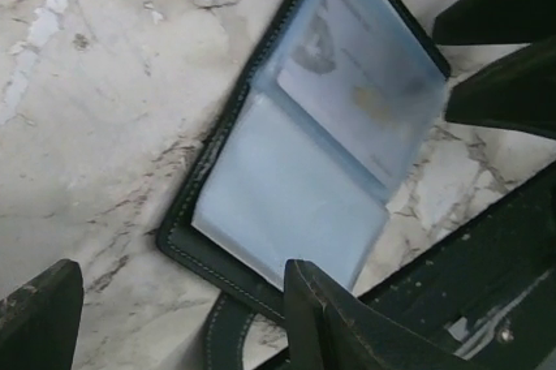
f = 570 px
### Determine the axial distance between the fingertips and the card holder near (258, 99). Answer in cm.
9.1

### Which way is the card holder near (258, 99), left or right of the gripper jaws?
right

